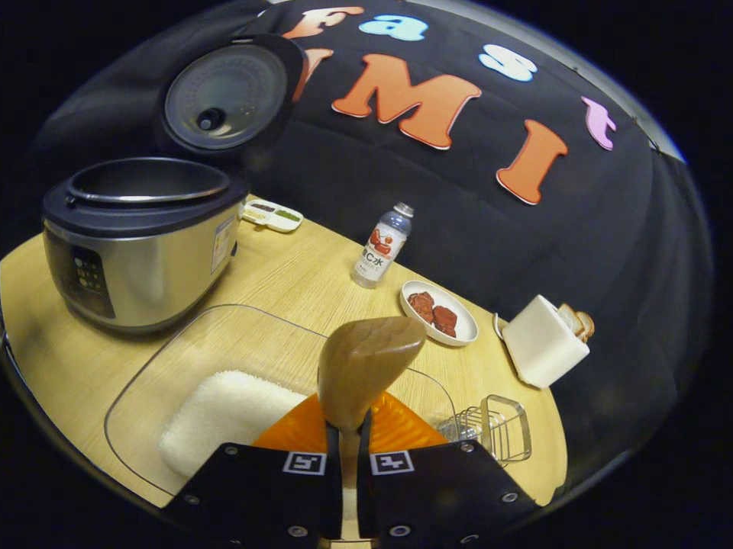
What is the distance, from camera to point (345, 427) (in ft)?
0.29

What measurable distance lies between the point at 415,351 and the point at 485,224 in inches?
24.94

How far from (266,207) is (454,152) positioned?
1.691ft

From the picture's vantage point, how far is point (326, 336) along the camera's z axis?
30.9cm

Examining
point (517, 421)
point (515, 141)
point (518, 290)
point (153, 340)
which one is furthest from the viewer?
point (518, 290)

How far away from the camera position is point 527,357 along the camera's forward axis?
0.41 meters

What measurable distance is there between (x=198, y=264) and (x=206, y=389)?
0.13m

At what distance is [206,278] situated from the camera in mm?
206

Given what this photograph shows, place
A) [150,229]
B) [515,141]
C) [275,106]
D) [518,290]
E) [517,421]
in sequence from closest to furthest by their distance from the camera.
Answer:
[150,229] → [275,106] → [517,421] → [515,141] → [518,290]

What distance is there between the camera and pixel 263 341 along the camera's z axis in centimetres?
25.4

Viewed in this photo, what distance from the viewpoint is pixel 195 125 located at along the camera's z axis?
195 mm

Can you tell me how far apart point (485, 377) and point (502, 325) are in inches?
12.29

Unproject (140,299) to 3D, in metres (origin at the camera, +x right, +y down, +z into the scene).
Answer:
(-0.185, 0.022, 0.136)

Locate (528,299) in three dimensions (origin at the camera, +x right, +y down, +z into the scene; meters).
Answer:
(0.527, 0.086, 0.663)

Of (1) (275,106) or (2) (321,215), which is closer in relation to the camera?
(1) (275,106)

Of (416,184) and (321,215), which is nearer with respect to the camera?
(416,184)

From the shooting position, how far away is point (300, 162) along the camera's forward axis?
0.63 metres

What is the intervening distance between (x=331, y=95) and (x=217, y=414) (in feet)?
2.63

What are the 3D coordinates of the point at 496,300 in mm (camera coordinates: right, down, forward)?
(410, 88, 688)

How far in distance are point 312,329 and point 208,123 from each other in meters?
0.34

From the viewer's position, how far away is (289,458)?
0.06m

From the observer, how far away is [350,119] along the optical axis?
0.54 metres

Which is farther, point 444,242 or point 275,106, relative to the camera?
point 444,242
